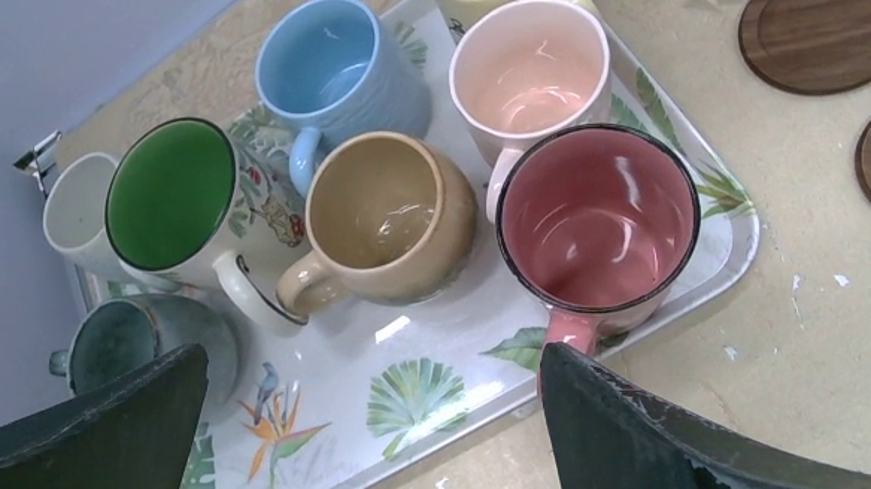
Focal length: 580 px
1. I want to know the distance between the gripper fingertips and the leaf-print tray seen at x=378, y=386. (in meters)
0.254 m
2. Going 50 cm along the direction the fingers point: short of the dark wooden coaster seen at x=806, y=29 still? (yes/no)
no
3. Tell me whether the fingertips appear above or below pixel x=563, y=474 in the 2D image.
above
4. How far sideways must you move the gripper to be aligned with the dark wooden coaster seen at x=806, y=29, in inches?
10.2 in to the right
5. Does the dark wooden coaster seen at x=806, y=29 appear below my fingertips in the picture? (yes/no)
no
